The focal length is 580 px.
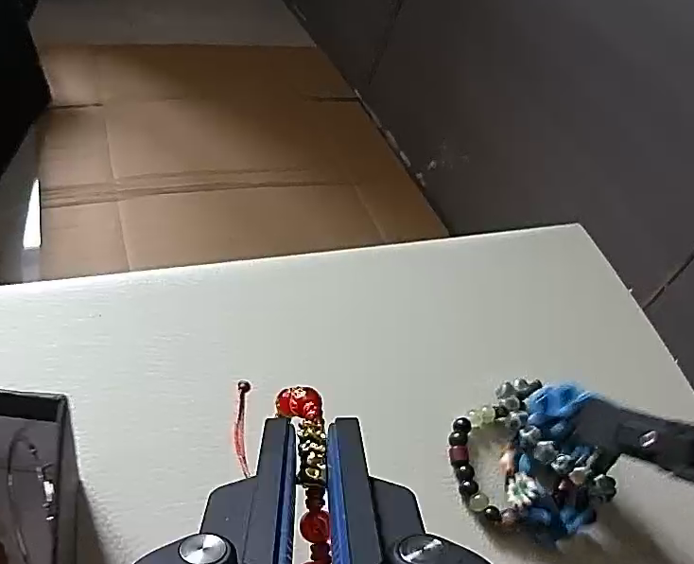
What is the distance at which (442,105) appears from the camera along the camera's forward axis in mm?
994

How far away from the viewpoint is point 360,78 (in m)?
1.219

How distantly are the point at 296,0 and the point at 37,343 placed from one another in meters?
1.435

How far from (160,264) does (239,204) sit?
0.602 feet

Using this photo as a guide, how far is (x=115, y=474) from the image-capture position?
0.185 m

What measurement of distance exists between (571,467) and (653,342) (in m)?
0.143

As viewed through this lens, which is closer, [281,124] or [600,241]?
[600,241]

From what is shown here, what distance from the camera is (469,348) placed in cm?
27.4

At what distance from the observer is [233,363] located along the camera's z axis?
230 mm

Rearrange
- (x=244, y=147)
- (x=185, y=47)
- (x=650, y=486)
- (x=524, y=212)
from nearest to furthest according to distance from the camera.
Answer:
(x=650, y=486) → (x=524, y=212) → (x=244, y=147) → (x=185, y=47)

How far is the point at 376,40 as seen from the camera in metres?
1.140

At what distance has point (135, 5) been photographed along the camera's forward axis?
126.8cm

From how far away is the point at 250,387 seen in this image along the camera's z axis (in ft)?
0.740

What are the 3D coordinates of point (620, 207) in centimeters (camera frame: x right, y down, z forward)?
(36.3, -9.7, 70.6)

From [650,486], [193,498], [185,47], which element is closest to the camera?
[193,498]

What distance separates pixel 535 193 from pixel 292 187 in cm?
40.6

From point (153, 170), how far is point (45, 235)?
223mm

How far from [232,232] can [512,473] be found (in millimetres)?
715

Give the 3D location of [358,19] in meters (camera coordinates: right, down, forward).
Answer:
(0.032, -0.575, 1.188)

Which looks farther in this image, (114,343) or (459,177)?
(459,177)

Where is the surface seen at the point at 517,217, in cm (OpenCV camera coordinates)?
(26.7, -10.0, 88.0)

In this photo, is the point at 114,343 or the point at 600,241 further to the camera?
the point at 600,241

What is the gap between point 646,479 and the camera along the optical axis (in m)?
0.253
